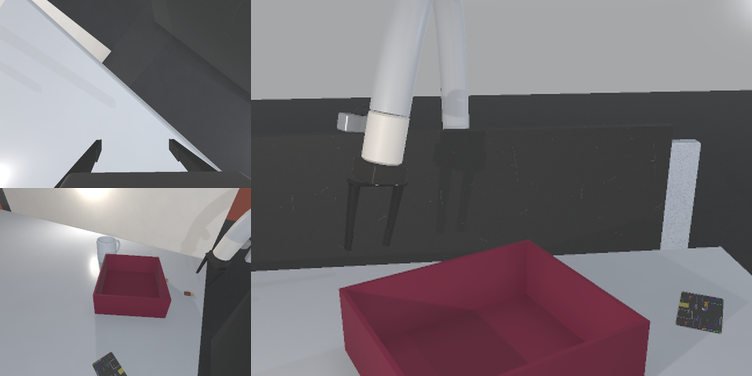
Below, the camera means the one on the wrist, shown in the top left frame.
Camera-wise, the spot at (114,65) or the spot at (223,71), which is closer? The spot at (223,71)
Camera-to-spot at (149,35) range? 80.0 cm
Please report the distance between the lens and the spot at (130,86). 82.1 cm
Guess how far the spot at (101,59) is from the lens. 82.9 cm
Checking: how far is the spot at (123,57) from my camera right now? 83.1 cm
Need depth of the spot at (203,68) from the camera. 74.0 cm
